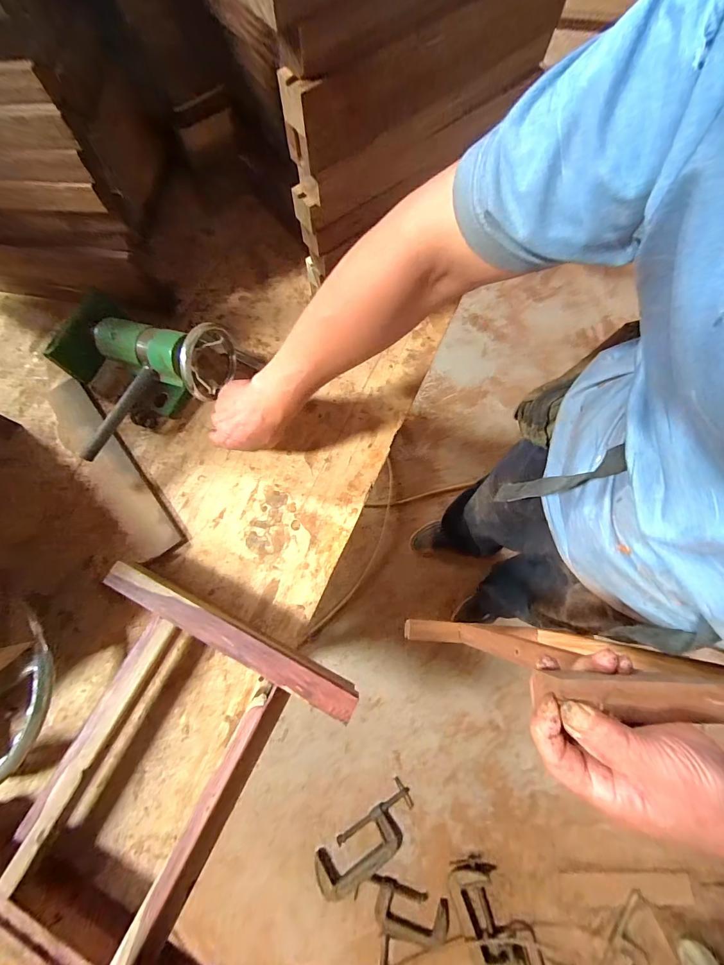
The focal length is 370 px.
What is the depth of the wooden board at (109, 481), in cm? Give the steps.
Opposite edges: (58, 383), (165, 554)
Physical size ≈ 28.8 cm
Size in pixels = sqrt((165 - 58)^2 + (554 - 383)^2) = 202 px
Depth = focal length * physical size / size in pixels = 370 * 28.8 / 202 = 52.8 cm
